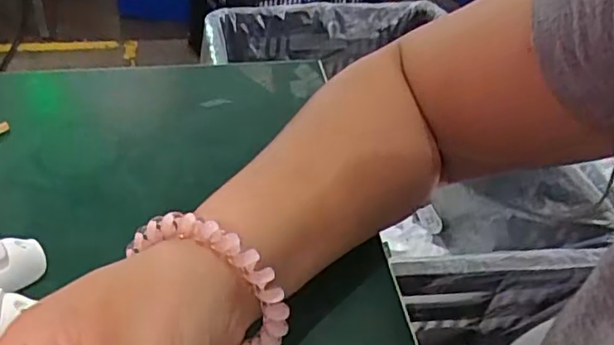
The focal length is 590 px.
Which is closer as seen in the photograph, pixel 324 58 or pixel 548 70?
pixel 548 70

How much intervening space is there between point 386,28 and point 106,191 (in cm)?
68.8

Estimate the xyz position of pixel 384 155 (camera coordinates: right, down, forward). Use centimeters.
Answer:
(3.6, -0.7, 30.5)

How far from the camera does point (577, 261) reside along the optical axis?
0.563m

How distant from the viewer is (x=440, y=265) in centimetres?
54.1

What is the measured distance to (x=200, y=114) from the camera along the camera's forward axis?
16.73 inches

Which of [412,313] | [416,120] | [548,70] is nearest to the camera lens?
[548,70]

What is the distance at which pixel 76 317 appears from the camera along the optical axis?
0.176m

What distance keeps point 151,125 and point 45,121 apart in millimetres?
74

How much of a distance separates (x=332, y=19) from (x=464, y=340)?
57.8 centimetres

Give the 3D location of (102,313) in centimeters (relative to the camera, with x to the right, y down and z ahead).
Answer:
(-6.5, 4.5, 17.4)

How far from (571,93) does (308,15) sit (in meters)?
0.698

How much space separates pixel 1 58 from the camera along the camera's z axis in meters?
1.921

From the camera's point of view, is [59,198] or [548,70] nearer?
[548,70]

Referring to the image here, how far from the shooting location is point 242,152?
402mm

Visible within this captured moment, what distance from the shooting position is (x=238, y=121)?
0.419 m

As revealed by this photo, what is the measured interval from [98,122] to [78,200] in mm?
79

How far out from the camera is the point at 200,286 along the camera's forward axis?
0.198m

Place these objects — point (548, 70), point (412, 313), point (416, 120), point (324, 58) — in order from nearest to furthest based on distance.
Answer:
point (548, 70)
point (416, 120)
point (412, 313)
point (324, 58)

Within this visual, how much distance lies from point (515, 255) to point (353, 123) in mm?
308

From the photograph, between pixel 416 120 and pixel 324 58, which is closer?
pixel 416 120

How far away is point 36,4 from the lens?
235.7 centimetres

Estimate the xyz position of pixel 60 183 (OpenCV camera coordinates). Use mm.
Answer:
(-157, 6, 351)
